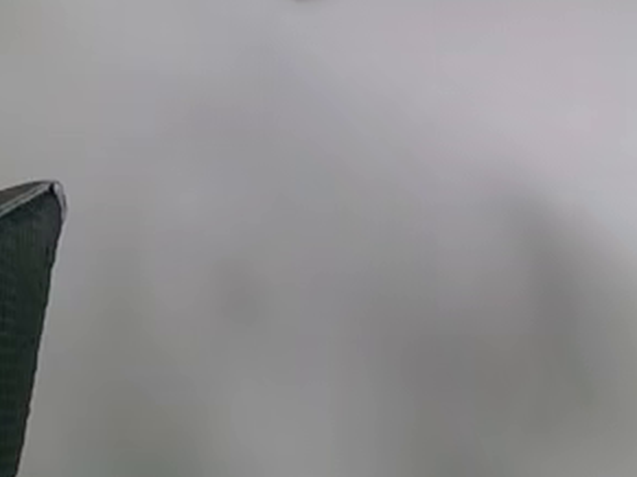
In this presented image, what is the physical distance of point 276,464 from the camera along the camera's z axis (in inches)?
6.44

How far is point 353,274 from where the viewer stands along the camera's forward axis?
0.185 meters

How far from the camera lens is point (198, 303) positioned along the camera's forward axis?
175 millimetres

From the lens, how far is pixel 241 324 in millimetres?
176

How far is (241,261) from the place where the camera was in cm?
18.3

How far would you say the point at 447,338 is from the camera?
6.94 inches

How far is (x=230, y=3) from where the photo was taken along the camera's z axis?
0.224 m

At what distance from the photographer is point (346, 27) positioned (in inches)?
8.78

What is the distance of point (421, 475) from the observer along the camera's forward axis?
0.535 ft
